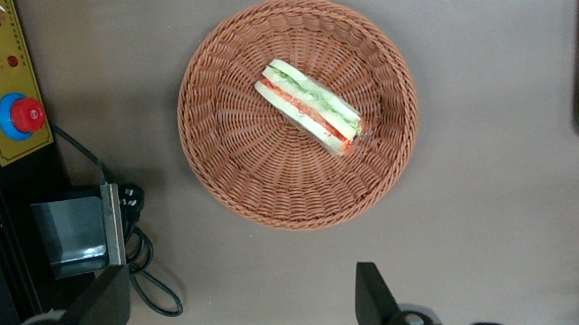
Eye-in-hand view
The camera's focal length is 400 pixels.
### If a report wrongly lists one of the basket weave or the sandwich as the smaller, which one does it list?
The basket weave.

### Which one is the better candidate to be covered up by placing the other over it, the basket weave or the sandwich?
The sandwich.

